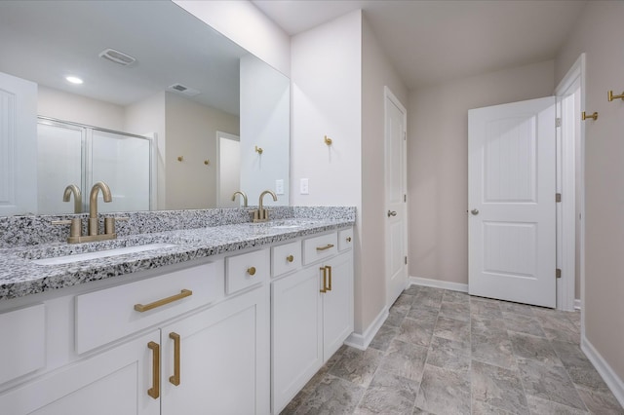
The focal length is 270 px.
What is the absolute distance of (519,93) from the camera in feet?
8.87

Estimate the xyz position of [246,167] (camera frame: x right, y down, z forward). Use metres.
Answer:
(-0.45, -0.28, 1.84)

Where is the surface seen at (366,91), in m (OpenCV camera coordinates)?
(0.39, -0.84, 1.96)

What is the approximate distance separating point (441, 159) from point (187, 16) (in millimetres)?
2714

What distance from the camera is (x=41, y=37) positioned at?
3.15ft

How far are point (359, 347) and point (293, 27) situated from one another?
2388 mm

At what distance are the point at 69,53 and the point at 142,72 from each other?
260 millimetres

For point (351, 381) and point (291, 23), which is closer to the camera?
point (351, 381)

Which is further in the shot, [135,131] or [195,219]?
[195,219]

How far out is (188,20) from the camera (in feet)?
4.69

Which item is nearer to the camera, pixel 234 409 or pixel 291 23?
pixel 234 409

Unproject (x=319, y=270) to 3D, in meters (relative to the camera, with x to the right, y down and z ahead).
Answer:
(0.04, 0.34, 1.46)

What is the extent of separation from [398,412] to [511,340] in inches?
47.1

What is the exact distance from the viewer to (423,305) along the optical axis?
8.51 feet

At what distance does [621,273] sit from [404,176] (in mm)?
1861

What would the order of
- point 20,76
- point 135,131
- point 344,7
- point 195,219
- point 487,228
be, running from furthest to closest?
point 487,228, point 344,7, point 195,219, point 135,131, point 20,76

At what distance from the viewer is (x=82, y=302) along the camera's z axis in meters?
0.57

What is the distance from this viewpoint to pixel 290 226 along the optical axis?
157 centimetres

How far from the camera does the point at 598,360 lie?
1.59 meters

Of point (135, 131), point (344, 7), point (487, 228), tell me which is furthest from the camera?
point (487, 228)

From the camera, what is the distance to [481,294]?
2.78 m

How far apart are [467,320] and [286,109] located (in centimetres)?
228

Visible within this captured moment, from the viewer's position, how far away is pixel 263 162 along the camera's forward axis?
78.0 inches
